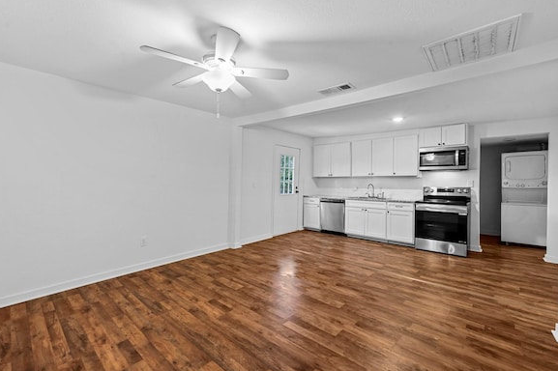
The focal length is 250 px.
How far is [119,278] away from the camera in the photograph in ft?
10.8

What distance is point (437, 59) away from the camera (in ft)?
7.89

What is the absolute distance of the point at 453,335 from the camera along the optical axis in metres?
2.18

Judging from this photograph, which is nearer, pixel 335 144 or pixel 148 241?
pixel 148 241

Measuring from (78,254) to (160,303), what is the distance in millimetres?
1337

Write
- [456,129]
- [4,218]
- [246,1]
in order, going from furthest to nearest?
[456,129], [4,218], [246,1]

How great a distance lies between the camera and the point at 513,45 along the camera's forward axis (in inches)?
85.5

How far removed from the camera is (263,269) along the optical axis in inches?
145

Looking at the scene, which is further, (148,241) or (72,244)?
(148,241)

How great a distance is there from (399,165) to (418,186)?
0.63m

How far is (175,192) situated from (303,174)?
11.6 ft

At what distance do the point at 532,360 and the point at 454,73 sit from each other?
247cm

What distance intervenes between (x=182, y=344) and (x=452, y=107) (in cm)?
457

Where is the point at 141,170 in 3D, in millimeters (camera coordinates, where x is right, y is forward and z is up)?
(-1984, 3618, 218)

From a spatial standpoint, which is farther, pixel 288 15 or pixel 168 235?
pixel 168 235

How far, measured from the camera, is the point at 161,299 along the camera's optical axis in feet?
8.88

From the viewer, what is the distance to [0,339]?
202 cm

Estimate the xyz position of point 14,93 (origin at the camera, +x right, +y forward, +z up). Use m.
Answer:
(-2.78, 2.59, 0.97)

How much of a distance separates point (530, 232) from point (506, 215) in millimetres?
458

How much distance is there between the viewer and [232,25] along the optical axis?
6.24 feet

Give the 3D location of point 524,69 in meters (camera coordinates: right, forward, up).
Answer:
(2.22, 2.35, 1.05)

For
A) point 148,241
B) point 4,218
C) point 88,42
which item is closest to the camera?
point 88,42

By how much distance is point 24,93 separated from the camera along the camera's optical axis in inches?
104
